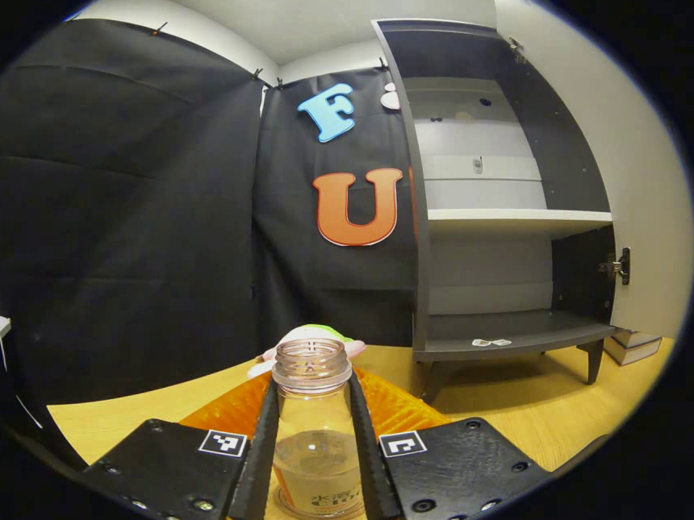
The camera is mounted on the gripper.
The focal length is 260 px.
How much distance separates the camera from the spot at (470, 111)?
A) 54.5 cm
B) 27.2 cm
A
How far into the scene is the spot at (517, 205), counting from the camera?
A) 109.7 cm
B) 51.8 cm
B
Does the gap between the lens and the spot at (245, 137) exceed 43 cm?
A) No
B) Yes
B
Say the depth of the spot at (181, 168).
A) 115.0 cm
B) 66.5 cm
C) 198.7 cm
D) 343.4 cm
B
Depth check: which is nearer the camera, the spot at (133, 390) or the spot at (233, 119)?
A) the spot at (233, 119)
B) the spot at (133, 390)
B
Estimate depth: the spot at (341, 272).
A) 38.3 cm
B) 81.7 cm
B
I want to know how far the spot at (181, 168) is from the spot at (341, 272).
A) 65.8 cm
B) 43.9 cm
A
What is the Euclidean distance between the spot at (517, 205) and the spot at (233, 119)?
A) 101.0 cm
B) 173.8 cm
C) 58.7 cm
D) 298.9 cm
A
